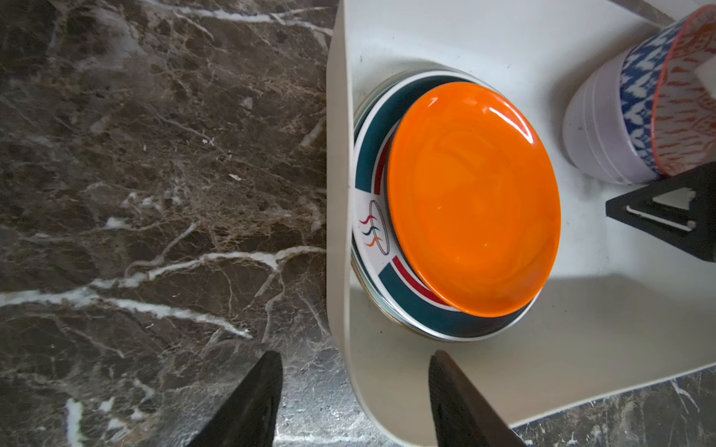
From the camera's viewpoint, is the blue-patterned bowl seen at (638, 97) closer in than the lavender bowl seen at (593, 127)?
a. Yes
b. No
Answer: a
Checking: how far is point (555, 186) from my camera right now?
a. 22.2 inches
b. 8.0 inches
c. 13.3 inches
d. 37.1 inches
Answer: b
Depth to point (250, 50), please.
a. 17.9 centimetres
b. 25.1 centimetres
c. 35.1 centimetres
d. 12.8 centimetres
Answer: a
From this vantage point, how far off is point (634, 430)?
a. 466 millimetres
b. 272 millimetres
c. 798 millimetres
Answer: b
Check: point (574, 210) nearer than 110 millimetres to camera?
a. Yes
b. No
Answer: b
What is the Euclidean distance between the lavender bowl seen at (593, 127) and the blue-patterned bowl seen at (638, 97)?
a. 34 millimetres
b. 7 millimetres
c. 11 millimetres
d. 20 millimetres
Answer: a
